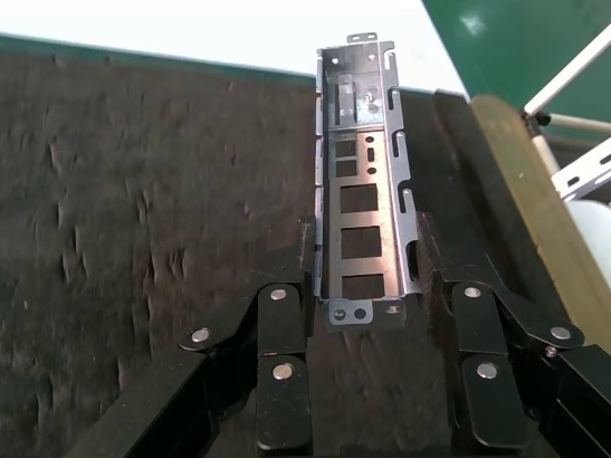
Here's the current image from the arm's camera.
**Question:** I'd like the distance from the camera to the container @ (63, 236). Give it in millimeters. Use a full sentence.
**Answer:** The depth of the container @ (63, 236) is 173 mm.

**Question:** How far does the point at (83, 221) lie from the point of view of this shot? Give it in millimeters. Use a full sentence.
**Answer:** The camera is separated from the point at (83, 221) by 179 mm.

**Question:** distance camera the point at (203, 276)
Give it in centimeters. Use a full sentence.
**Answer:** The point at (203, 276) sits 18.6 cm from the camera.

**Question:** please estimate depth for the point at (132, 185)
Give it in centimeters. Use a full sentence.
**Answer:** The point at (132, 185) is at a depth of 19.4 cm.

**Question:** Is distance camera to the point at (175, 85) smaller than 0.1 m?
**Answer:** No

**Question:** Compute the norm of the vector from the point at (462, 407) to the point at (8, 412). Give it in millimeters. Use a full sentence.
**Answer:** Measured point to point, the point at (462, 407) and the point at (8, 412) are 127 mm apart.

